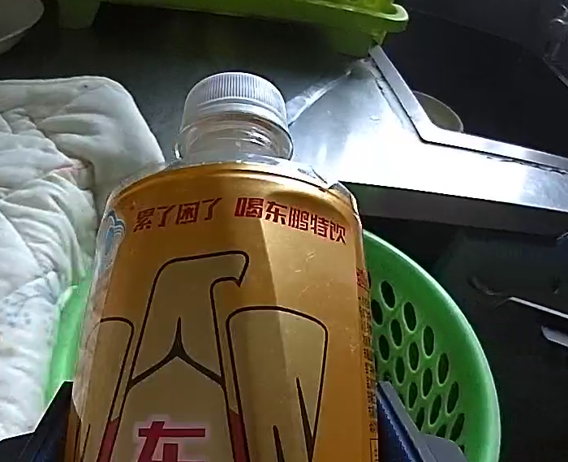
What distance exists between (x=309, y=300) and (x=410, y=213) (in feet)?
1.04

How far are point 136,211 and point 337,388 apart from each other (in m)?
0.05

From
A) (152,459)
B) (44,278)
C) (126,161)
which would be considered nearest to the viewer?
(152,459)

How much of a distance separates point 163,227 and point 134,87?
328 mm

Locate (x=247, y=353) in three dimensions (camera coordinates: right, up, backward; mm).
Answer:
(-6, -20, -82)

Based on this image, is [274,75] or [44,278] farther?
[274,75]

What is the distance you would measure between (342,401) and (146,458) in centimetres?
3.5

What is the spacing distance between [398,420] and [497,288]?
0.43 meters

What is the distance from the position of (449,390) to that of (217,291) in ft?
0.92

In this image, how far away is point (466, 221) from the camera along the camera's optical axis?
0.41 m

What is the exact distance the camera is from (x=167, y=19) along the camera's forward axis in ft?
1.65

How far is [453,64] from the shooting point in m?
0.80

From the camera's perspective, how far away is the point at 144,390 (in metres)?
0.08

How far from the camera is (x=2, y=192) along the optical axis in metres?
0.26

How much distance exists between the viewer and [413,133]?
0.44 m

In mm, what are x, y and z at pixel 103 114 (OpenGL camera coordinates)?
(-118, 79, -311)

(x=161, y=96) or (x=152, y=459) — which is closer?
(x=152, y=459)

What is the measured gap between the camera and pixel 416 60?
78.9cm

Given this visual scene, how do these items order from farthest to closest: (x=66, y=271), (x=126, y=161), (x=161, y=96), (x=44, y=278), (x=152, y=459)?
(x=161, y=96) > (x=126, y=161) > (x=66, y=271) > (x=44, y=278) > (x=152, y=459)

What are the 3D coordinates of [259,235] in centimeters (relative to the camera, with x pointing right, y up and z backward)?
(-0.5, -0.1, -9.2)

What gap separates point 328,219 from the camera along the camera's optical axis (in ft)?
0.34

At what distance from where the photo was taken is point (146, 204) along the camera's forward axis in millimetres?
101

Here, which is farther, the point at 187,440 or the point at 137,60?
the point at 137,60
